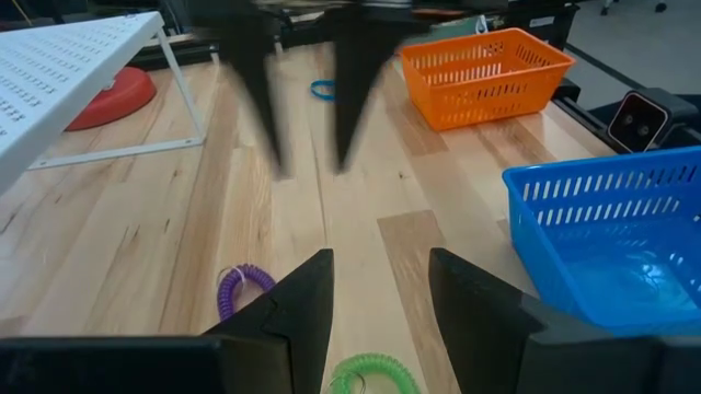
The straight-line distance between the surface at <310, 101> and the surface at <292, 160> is 127 mm.
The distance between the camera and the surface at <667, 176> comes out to 237 mm.
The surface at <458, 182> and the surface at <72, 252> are 338 mm apart.
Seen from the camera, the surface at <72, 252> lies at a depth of 298 mm.
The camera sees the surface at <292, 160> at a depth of 366 mm.
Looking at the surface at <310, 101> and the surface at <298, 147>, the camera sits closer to the surface at <298, 147>.
